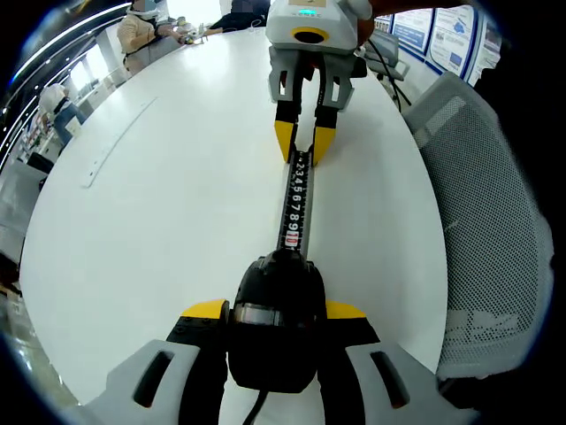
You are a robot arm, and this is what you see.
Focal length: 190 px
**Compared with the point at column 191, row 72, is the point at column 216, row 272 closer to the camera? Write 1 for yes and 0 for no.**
1

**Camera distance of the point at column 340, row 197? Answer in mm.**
196 mm.

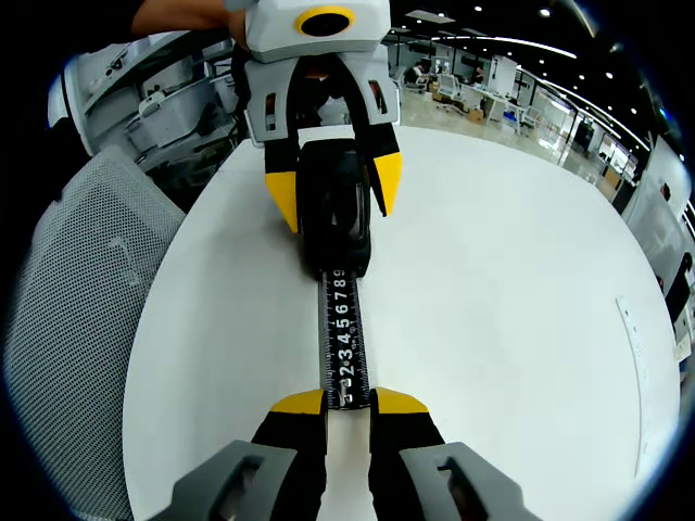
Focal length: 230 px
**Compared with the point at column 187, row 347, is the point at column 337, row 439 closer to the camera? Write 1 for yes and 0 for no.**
1

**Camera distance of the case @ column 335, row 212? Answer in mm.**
142 mm.

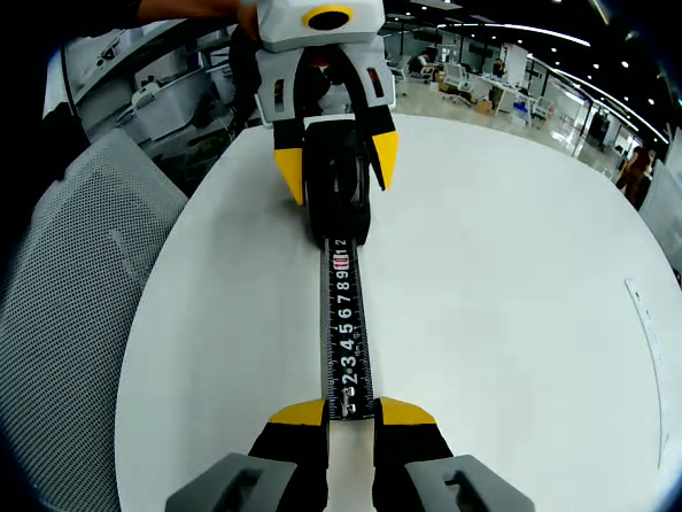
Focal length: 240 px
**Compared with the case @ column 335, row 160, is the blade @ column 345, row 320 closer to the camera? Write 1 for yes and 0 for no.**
1

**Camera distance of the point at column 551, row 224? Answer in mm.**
197 mm.

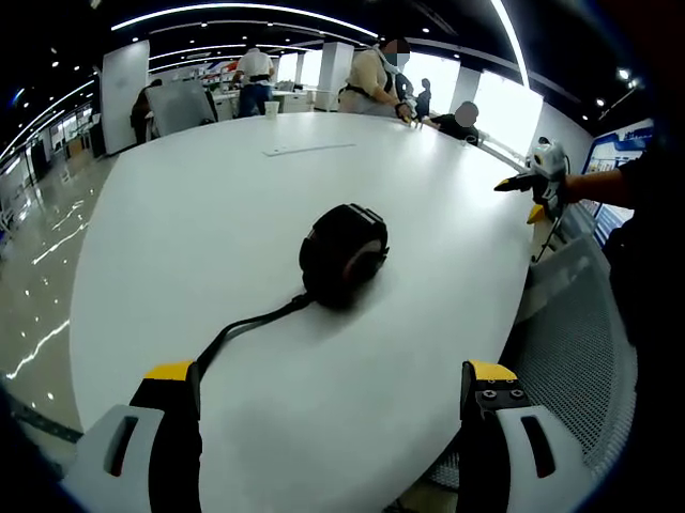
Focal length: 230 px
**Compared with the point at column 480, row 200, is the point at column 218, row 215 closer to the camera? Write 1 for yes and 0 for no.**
1

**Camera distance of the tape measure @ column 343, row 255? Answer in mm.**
180 mm.

